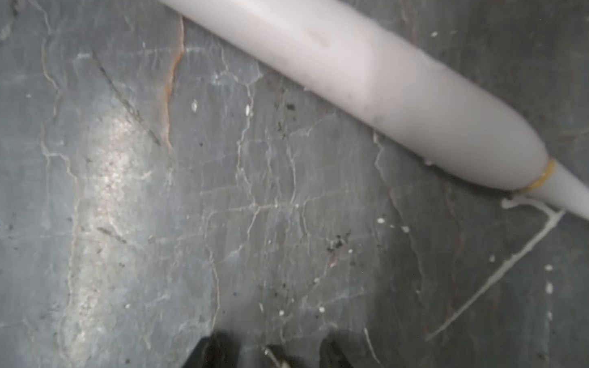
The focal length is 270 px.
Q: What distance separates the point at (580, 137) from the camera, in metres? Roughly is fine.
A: 0.11 metres.
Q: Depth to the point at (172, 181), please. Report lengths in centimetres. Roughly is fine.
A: 9 centimetres.
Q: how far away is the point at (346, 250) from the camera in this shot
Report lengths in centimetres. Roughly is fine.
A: 10 centimetres.
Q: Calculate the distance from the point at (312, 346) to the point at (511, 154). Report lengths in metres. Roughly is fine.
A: 0.09 metres.
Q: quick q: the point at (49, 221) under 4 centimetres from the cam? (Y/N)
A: N.
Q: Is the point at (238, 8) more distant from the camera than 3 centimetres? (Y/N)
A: Y.
